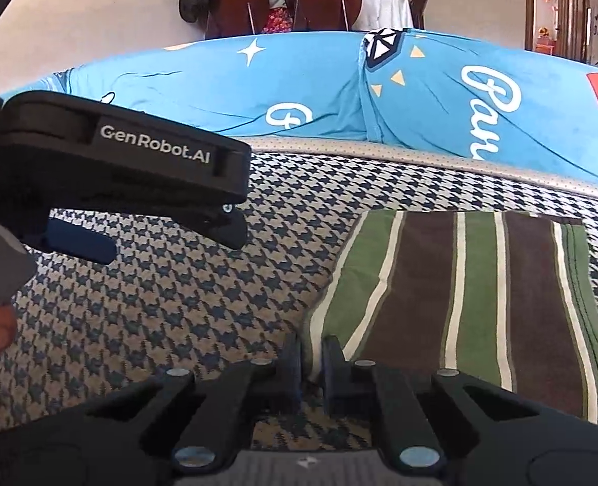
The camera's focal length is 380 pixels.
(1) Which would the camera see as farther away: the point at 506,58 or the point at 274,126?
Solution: The point at 274,126.
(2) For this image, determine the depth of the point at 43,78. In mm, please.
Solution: About 684mm.
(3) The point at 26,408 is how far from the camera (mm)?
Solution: About 193mm.
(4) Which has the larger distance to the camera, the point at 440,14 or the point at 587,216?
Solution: The point at 440,14.
